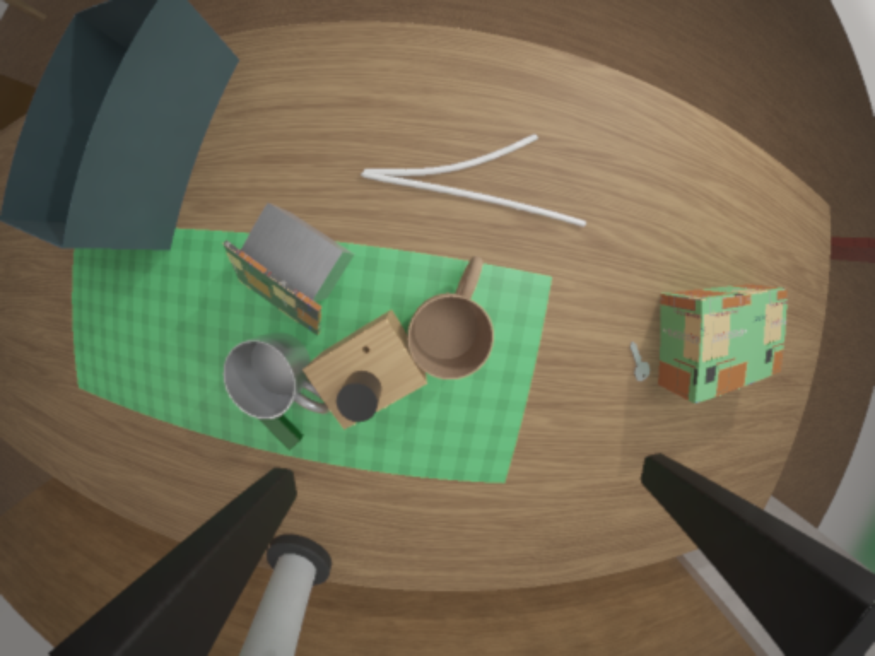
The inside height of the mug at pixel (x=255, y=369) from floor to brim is 5.2 centimeters.
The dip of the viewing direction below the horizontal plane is 80 degrees.
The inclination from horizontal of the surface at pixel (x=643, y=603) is 90 degrees.
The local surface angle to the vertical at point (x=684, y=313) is 0 degrees.
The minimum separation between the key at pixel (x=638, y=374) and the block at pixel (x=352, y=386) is 23.2 centimeters.
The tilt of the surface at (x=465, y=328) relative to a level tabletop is 0 degrees.
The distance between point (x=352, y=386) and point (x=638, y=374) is 31.8 centimeters.
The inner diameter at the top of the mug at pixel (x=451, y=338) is 6.7 centimeters.
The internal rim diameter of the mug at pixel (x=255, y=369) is 7.0 centimeters.
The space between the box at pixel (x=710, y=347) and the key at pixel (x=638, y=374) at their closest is 1.7 centimeters.
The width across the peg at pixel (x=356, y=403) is 3.1 centimeters.
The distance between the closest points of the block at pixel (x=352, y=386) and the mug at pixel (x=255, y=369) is 0.6 centimeters.
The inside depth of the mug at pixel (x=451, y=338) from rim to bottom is 5.0 centimeters.
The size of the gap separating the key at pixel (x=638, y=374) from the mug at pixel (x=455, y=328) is 18.0 centimeters.
